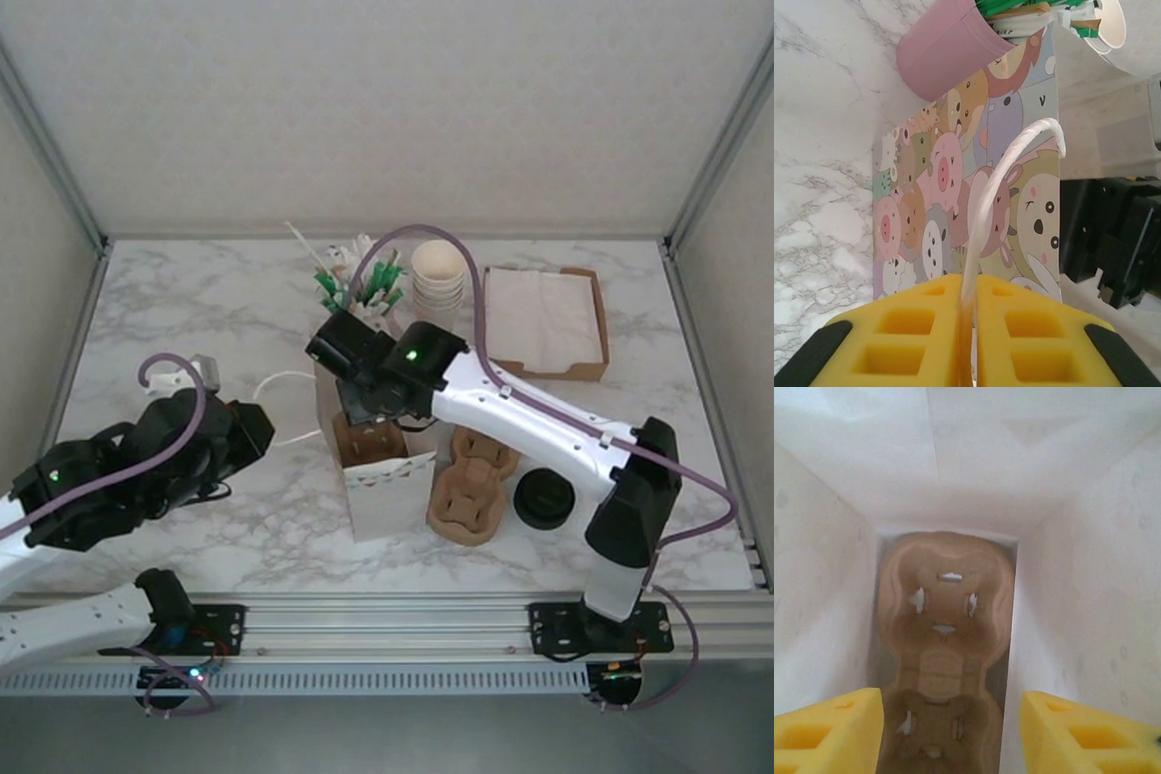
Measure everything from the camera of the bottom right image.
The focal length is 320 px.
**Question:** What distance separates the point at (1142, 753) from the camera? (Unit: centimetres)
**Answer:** 6.1 centimetres

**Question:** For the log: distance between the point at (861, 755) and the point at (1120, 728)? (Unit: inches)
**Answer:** 2.3 inches

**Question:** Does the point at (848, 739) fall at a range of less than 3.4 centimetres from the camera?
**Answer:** no

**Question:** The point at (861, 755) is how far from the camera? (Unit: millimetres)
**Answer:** 73 millimetres

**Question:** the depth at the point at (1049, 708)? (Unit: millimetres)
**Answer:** 79 millimetres

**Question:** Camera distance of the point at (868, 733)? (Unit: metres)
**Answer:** 0.078 metres

